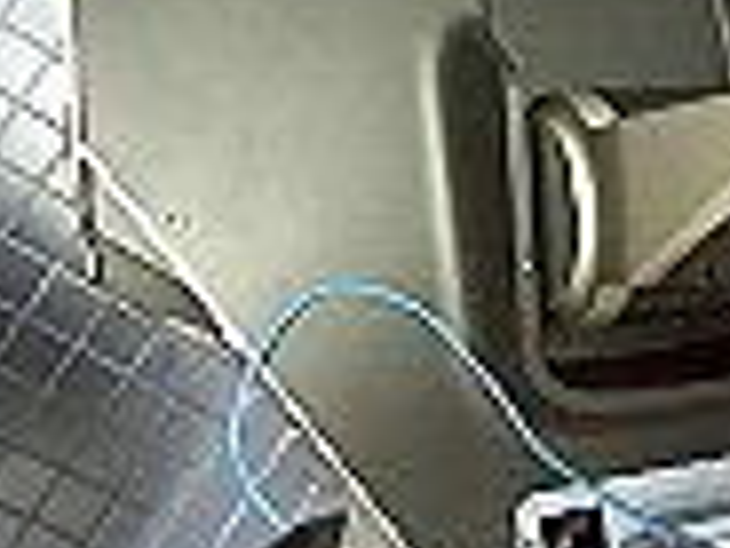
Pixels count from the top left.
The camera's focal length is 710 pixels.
From the camera's viewpoint, is point (559, 35) closer in than point (646, 178)?
Answer:
No
hey which is further back, point (535, 313) or point (702, 218)
Answer:
Point (535, 313)
Looking at this photo, what's the depth of point (321, 123)?
Answer:
388mm
Let me know the depth of point (519, 377).
Answer:
385mm
